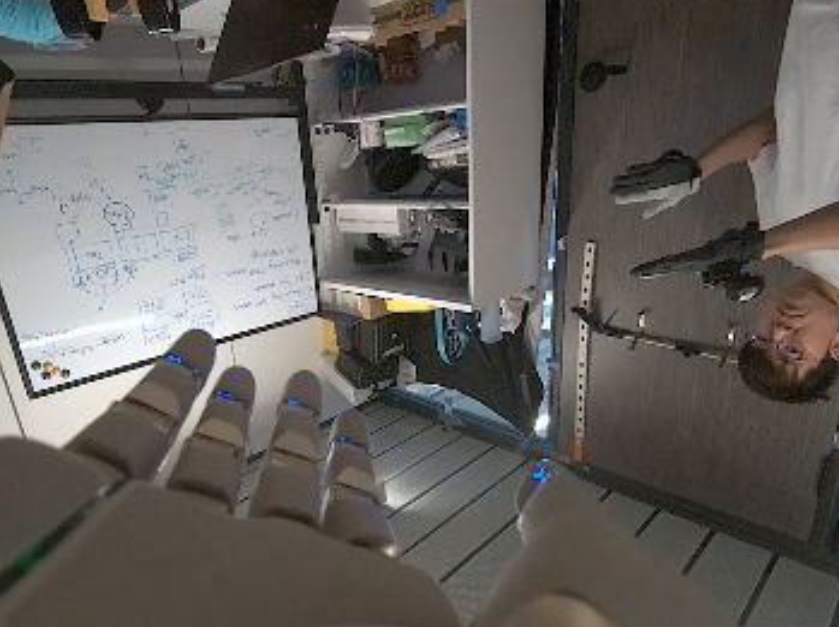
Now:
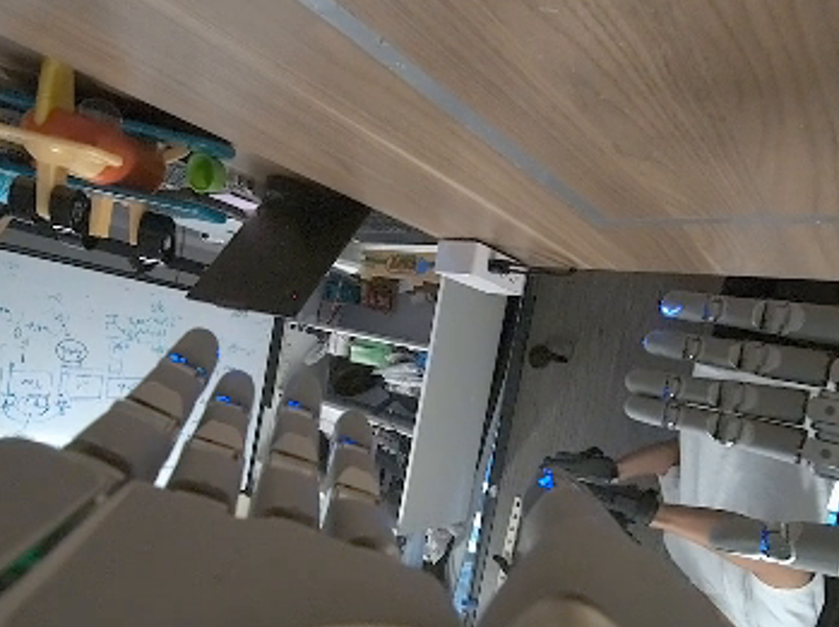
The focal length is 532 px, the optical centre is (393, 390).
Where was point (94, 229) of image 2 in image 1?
[94, 12]
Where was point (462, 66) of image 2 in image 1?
out of view
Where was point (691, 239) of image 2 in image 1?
out of view
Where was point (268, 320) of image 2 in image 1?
[291, 128]
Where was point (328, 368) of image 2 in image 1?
[365, 166]
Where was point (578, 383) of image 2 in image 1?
[641, 90]
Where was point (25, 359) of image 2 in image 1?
[81, 233]
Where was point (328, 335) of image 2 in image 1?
[357, 126]
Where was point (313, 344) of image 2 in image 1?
[345, 144]
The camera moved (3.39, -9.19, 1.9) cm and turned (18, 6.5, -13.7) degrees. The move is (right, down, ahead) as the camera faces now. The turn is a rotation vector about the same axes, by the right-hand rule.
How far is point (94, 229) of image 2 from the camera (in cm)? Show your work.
In image 1: (94, 12)
Lens distortion: small, but non-square pixels can throw off triangulation
Depth ≈ 64.8 cm
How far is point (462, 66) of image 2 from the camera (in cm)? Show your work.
In image 1: out of view, so can't triangulate
Depth ≈ 31.0 cm
